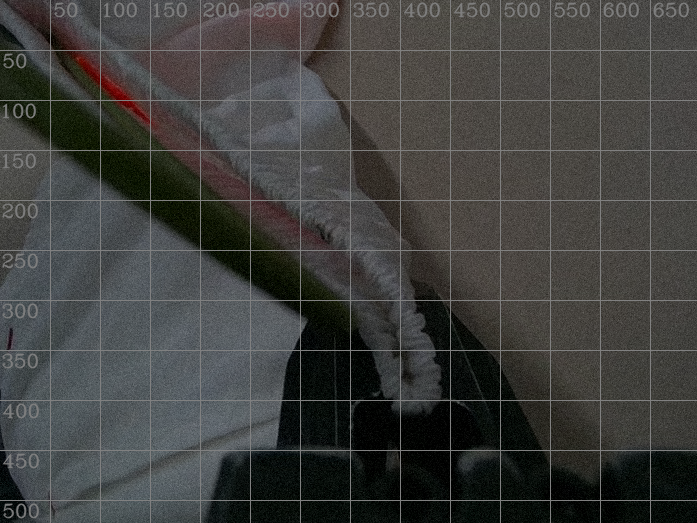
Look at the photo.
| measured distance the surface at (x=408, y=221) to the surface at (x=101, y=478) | 14 centimeters |
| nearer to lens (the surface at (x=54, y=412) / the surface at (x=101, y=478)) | The surface at (x=101, y=478) |
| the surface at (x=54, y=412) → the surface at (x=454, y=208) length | 17 centimeters |
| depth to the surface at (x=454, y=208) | 16 centimeters |
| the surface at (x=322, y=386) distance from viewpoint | 6 centimeters |
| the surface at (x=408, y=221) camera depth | 17 centimeters |
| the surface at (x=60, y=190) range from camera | 21 centimeters |
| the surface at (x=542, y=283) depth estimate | 14 centimeters |
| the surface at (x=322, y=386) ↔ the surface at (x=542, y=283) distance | 11 centimeters |
